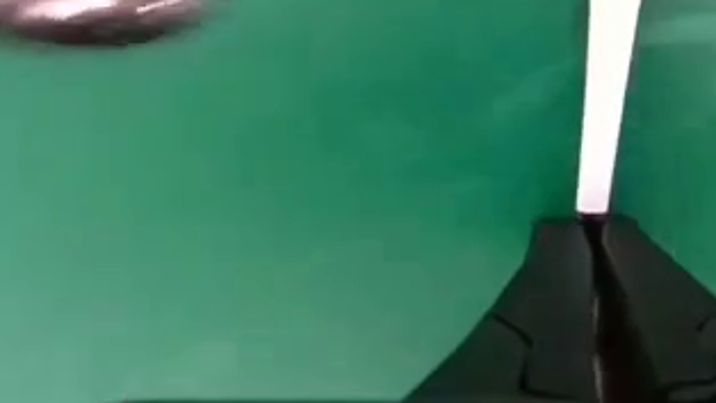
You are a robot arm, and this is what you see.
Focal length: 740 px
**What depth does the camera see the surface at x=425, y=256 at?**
12.2 cm

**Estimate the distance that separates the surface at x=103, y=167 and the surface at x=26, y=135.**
1.3 cm

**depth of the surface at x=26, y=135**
13.0 cm

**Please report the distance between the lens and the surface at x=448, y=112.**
11.3 cm

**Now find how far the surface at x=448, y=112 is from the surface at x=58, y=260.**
7.2 cm

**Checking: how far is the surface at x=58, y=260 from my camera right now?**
13.8 cm

